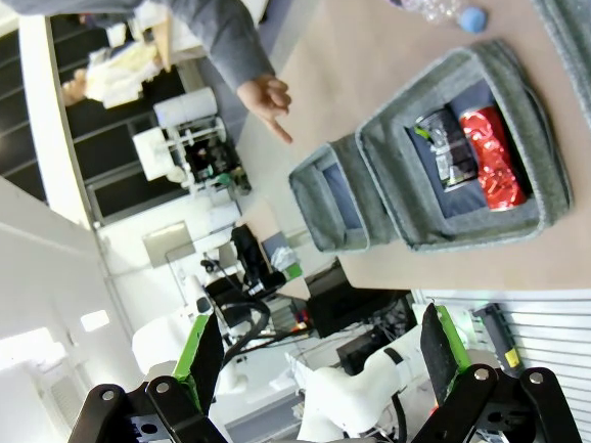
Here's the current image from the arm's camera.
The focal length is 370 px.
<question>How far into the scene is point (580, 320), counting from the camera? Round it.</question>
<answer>About 52 centimetres</answer>
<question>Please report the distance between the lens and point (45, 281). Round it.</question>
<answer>About 314 centimetres</answer>
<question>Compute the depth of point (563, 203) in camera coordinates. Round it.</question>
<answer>About 34 centimetres</answer>
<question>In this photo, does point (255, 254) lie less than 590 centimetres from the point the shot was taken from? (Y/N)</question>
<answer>Y</answer>
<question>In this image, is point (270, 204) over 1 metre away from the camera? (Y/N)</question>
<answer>Y</answer>
